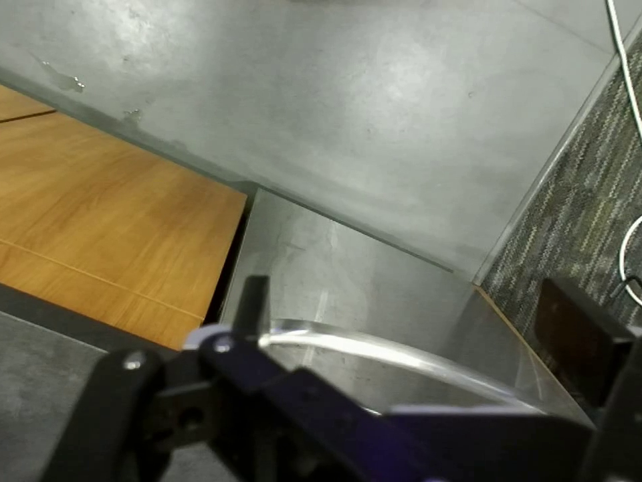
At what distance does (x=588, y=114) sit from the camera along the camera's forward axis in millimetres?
1251

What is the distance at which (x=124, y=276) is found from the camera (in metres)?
0.607

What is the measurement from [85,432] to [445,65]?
1.231 m

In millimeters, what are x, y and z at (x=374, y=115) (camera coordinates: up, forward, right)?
(308, 1207, 130)

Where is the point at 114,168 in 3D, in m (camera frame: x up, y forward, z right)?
(0.141, 0.951, -0.402)

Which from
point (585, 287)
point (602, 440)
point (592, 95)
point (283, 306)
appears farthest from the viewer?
point (585, 287)

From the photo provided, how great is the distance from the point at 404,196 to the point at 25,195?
2.855ft

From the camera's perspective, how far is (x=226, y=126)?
1.204 metres

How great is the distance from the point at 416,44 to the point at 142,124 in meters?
0.686

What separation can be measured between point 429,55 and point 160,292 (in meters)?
0.881

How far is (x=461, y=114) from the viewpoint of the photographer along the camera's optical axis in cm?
122.3

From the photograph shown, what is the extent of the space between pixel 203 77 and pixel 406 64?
0.485 meters

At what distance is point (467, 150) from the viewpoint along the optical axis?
125.3 cm

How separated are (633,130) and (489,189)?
0.393 metres

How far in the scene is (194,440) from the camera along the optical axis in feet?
0.372

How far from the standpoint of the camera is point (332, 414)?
8.7 cm

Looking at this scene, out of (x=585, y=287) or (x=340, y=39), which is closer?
(x=340, y=39)

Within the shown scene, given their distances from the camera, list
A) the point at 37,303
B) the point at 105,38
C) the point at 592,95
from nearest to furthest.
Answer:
the point at 37,303 → the point at 105,38 → the point at 592,95

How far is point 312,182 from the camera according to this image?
1252mm

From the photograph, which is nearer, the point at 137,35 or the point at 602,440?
the point at 602,440

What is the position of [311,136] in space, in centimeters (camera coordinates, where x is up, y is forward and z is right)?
(25.8, 121.6, -2.4)

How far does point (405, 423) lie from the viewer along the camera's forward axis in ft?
0.316

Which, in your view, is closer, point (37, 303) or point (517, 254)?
point (37, 303)
